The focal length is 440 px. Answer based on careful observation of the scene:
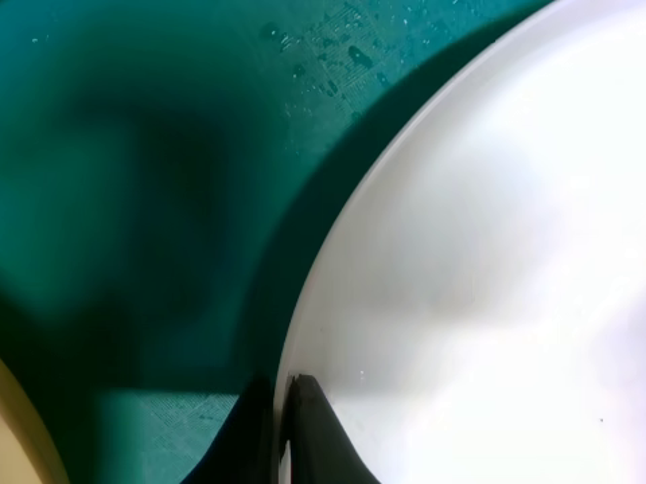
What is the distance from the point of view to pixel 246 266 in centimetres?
9.0

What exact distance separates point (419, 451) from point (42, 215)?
0.332ft

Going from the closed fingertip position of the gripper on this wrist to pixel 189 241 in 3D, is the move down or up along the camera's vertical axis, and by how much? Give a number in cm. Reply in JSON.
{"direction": "up", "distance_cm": 3.4}

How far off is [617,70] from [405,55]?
46 mm

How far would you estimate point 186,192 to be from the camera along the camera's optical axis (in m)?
0.084

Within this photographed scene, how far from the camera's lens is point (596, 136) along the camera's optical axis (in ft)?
0.323

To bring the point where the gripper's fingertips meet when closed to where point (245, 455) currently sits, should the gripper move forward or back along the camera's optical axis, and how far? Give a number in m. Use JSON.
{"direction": "back", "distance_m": 0.034}

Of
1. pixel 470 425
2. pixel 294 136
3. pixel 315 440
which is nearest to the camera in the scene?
pixel 315 440

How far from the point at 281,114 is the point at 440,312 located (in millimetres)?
56

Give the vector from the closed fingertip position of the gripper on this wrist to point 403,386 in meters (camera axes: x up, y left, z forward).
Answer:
(0.000, -0.028, 0.010)

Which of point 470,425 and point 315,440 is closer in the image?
point 315,440

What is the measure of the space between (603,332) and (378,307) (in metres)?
0.059

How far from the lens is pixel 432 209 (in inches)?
3.74

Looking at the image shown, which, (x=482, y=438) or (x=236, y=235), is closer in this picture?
(x=236, y=235)

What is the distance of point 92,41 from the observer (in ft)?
0.247

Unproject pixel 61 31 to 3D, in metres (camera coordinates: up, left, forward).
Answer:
(0.038, 0.047, 0.074)

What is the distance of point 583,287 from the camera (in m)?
0.108

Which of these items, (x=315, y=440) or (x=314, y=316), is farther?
(x=314, y=316)

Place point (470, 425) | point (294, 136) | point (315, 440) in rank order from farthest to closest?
point (470, 425) → point (294, 136) → point (315, 440)

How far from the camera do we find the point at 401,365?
0.338ft

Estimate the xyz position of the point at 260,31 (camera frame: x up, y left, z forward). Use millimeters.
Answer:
(39, 12, 81)

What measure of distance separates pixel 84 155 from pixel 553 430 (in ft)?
0.422

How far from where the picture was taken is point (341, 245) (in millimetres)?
93

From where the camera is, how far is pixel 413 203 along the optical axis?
0.094 meters

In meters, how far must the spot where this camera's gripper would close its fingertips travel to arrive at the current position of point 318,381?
0.010

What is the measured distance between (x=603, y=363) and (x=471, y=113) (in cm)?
7.3

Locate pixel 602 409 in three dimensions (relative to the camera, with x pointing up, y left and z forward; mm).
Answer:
(-43, -71, 118)
